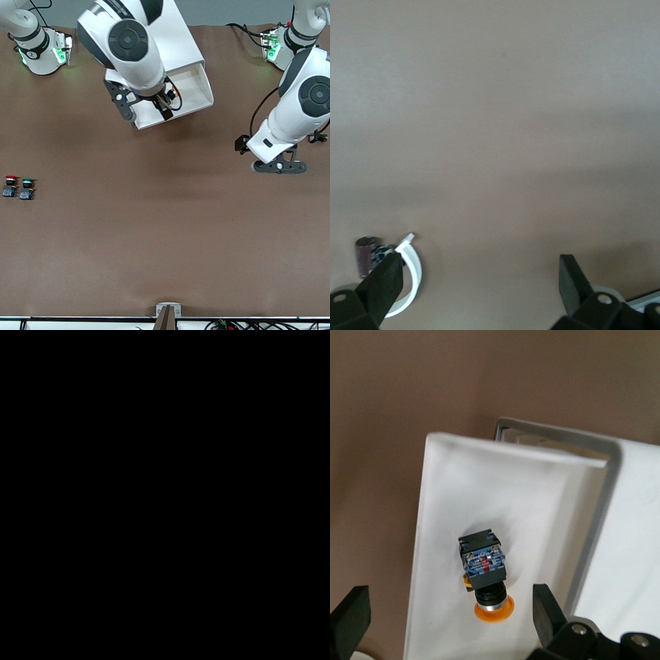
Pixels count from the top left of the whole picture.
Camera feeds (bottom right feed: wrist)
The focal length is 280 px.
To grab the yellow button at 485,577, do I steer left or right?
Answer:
right
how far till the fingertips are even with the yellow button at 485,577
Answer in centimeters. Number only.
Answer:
8
